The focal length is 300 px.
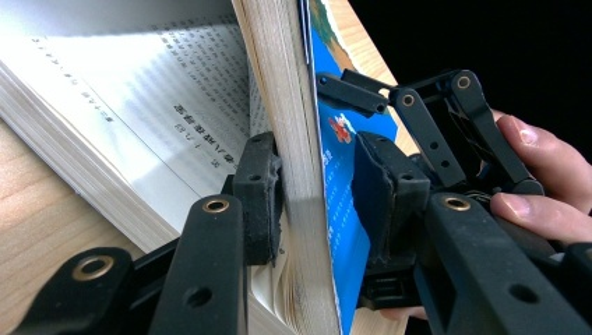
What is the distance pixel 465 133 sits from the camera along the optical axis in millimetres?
146

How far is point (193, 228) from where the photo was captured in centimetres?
6.9

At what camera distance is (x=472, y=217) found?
6.5 cm

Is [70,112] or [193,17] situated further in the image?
[193,17]

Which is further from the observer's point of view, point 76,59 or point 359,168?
point 76,59

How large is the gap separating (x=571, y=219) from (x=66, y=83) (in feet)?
0.73

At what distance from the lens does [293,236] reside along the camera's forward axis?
10.2cm

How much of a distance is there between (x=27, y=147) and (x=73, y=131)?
0.054 feet

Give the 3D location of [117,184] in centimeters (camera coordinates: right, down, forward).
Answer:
(-7.5, 0.7, 12.6)

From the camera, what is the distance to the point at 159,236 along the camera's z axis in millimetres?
132

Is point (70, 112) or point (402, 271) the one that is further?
point (402, 271)

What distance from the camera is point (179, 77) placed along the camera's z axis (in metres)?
0.18

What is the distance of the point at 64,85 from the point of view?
13.1 centimetres

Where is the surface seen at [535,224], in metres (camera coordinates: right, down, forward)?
(0.098, 0.023, 0.123)

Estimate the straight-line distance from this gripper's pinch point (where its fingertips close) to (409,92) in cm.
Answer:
6.4

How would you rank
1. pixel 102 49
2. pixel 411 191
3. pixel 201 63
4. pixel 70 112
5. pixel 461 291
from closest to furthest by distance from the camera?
pixel 461 291 < pixel 411 191 < pixel 70 112 < pixel 102 49 < pixel 201 63

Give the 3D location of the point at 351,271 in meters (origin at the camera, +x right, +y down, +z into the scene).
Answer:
(0.029, 0.054, 0.158)

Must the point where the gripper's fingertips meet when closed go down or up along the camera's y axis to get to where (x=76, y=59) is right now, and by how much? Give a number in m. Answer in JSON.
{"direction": "up", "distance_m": 0.045}

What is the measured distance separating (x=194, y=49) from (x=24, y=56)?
88 mm

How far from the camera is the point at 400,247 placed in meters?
0.08

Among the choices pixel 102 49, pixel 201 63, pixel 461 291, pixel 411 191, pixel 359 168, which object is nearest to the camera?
pixel 461 291

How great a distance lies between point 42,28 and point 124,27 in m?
0.04

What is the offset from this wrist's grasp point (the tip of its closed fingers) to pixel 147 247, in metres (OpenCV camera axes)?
(-0.069, 0.039, 0.023)

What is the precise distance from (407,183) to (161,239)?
0.350 feet

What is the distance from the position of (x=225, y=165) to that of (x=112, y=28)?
0.303 ft

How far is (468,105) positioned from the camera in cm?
14.0

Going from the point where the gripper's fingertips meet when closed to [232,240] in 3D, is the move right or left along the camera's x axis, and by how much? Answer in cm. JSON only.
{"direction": "left", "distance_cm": 1.8}
